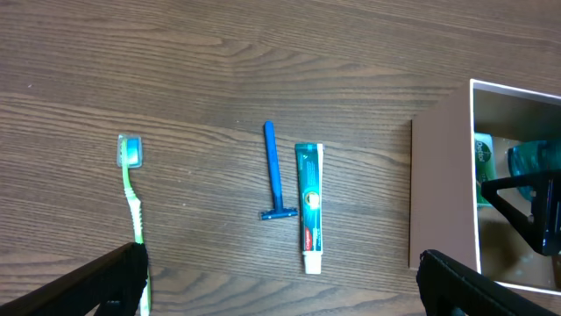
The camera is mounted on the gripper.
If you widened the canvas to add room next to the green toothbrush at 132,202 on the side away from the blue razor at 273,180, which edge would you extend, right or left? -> Left
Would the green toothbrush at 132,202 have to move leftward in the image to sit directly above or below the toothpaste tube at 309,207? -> No
